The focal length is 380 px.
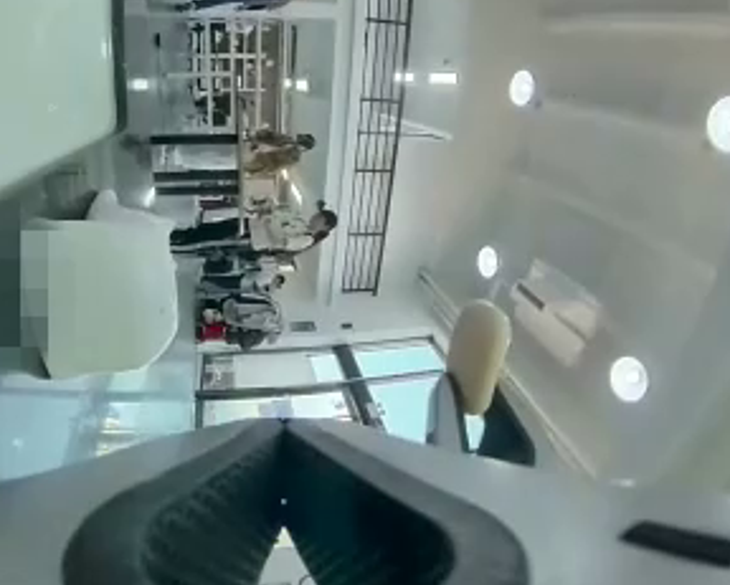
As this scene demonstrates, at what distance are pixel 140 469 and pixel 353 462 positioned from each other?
48 mm

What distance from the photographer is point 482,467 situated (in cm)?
8.7

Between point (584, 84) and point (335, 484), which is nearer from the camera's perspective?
point (335, 484)

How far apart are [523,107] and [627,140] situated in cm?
168.3

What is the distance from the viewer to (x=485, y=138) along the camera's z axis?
6047 millimetres

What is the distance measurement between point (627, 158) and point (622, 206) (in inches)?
23.85

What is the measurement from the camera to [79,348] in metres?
0.179

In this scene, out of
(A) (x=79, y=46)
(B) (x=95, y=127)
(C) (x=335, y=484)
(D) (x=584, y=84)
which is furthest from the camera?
(D) (x=584, y=84)

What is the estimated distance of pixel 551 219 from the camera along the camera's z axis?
550.1 cm

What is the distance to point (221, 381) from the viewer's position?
5.984 metres

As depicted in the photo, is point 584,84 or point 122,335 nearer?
point 122,335

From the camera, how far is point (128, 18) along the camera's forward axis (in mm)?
308

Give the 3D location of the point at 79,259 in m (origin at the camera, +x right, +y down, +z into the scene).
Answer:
(-0.154, -0.014, 0.172)

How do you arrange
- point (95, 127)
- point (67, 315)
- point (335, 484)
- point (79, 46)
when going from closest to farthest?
point (335, 484) → point (67, 315) → point (79, 46) → point (95, 127)

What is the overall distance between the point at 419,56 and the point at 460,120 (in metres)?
1.272

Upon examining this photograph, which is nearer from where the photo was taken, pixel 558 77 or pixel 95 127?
pixel 95 127

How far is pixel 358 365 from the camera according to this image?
22.026ft

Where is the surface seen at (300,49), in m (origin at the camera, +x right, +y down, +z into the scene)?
(-0.869, -3.716, 5.069)

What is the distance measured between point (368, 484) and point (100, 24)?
434mm

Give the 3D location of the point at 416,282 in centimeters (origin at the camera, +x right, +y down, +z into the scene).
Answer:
(109.1, -20.3, 817.5)

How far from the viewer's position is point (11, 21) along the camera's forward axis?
118mm

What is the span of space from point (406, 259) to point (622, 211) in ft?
13.308

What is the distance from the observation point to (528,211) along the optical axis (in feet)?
19.106
